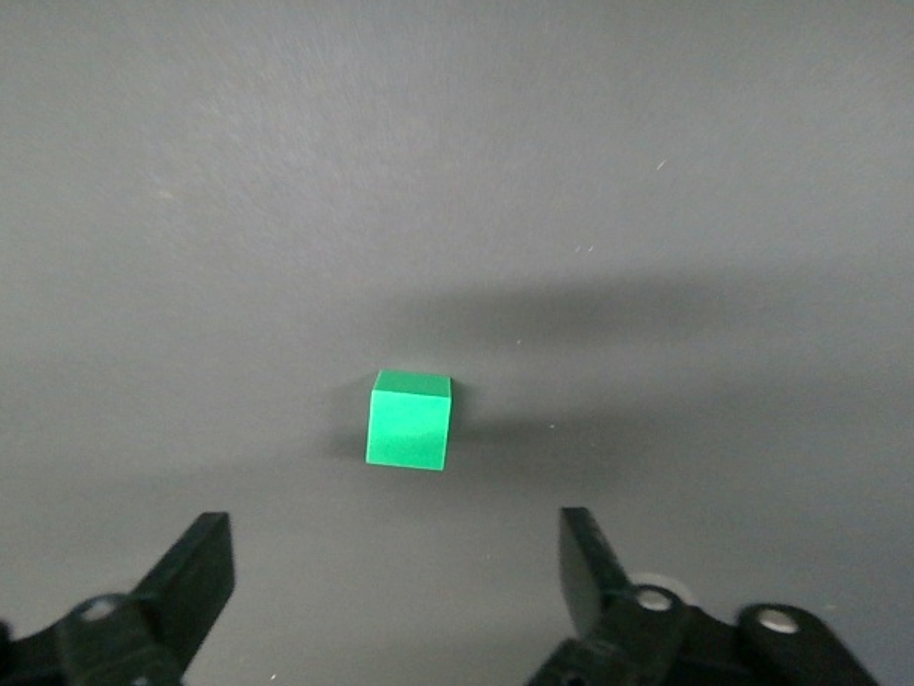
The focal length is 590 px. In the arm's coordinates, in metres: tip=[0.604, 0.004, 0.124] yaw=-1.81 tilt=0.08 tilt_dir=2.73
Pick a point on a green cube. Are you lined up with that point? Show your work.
Green cube: at (408, 402)
Spot straight below the gripper: (414, 434)
Offset right in the picture ≈ -0.002 m
Offset up in the picture ≈ 0.014 m
Picture right, in the arm's axes = (cos(yaw), sin(yaw)) = (cos(-1.81), sin(-1.81)) = (-0.237, -0.972)
Picture up, in the arm's axes = (-sin(yaw), cos(yaw)) = (0.972, -0.237)
Move = offset right × picture right + offset up × picture up = -0.002 × (-0.237, -0.972) + 0.014 × (0.972, -0.237) = (0.014, -0.001) m
New position = tip + move = (0.604, 0.004) + (0.014, -0.001) = (0.618, 0.003) m
Length of the move = √(0.014² + (-0.001)²) = 0.014 m
Lined up (within 0.02 m)? 0.014 < 0.02, so yes
